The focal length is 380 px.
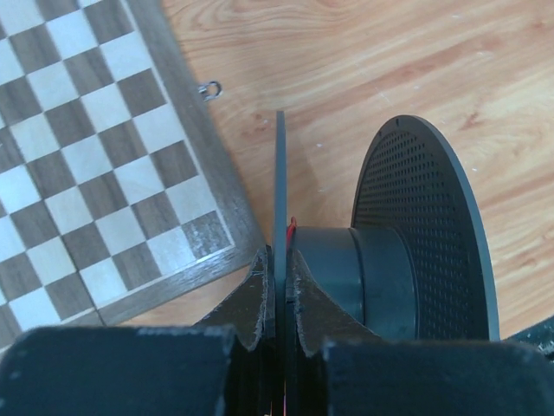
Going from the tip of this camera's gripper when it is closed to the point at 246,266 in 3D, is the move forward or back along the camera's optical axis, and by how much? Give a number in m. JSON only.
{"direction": "forward", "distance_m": 0.158}

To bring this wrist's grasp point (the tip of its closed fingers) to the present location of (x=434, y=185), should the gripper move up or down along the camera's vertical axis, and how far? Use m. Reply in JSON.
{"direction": "up", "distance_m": 0.027}

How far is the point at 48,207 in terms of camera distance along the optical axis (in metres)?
0.292

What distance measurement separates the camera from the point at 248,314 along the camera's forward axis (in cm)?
8.3

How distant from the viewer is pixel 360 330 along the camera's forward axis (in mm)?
76

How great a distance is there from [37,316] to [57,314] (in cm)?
1.5

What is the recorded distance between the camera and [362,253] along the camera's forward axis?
0.555 ft

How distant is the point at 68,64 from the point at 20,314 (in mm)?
198

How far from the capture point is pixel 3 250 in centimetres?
29.1

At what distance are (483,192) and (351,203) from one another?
125 mm

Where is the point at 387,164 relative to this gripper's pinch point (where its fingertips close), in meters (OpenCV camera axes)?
(0.055, -0.041, 0.043)

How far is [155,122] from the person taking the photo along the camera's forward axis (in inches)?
11.69

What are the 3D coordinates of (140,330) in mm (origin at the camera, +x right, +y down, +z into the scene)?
(-13, 12, 35)

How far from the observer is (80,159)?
29.3cm

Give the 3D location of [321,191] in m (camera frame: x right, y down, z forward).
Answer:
(0.040, -0.015, 0.332)

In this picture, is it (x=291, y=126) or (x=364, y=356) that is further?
(x=291, y=126)

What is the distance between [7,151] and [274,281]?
284mm

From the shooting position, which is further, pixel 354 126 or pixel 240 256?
pixel 354 126

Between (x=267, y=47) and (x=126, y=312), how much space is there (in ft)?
0.822

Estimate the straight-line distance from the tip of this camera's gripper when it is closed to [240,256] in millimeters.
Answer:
159

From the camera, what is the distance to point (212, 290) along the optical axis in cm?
32.7

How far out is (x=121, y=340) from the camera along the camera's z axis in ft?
0.114

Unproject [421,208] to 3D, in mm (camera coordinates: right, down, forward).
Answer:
(61, 0, 155)

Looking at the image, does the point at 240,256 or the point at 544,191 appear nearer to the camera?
the point at 240,256

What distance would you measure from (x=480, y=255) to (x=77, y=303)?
0.292m

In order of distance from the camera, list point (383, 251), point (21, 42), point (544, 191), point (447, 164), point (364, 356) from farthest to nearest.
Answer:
point (544, 191), point (21, 42), point (383, 251), point (447, 164), point (364, 356)

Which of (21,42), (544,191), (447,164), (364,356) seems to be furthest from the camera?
(544,191)
